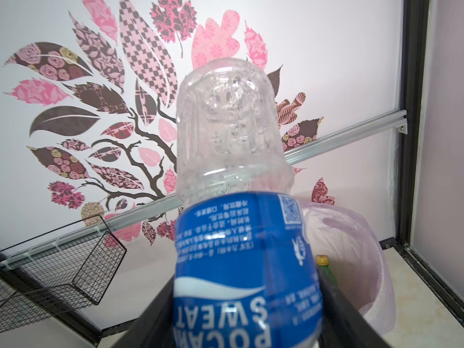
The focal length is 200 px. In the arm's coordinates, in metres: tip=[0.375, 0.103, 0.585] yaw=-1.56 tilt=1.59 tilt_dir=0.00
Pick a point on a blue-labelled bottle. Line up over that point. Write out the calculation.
Blue-labelled bottle: pixel (248, 301)
Going straight down, the gripper lands at: (246, 277)
Error right in the image ~ 0.010 m
Error up in the image ~ -0.027 m
Image right, in the arm's axes = (cos(yaw), sin(yaw)) = (cos(-1.56), sin(-1.56)) = (0.011, -1.000)
Image up, in the arm's axes = (-sin(yaw), cos(yaw)) = (1.000, 0.011)
Move = error right * image right + error up * image up = 0.010 * (0.011, -1.000) + (-0.027) * (1.000, 0.011) = (-0.027, -0.010) m
Target = tip + move = (0.375, 0.103) + (-0.027, -0.010) = (0.348, 0.093) m
Distance to move = sqrt((-0.027)**2 + (-0.010)**2) = 0.029 m
Lined up to begin with (within 0.02 m)? 0.029 >= 0.02, so no
